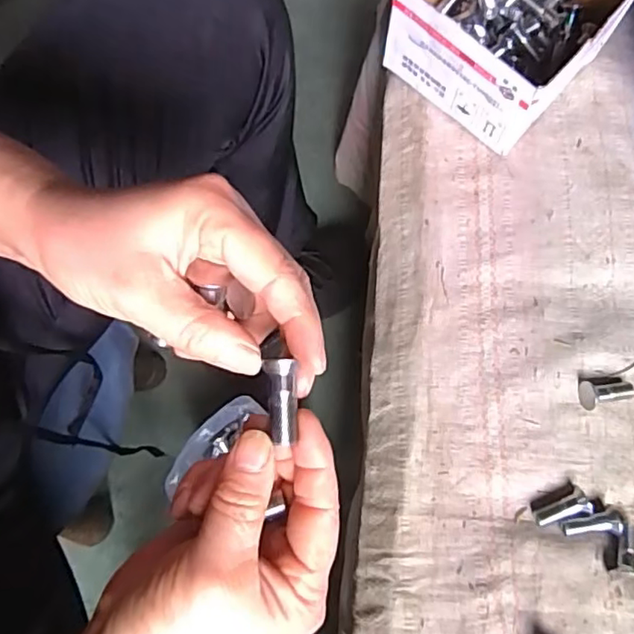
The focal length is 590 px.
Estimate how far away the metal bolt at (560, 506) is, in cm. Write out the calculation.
Opposite edges: (534, 520), (591, 503)
Physical span ~ 3.9 cm
Apparent span = sqrt((591 - 534)**2 + (520 - 503)**2) = 59 px
Distance = focal length * physical span / apparent span = 590 * 3.9 / 59 = 39.0 cm
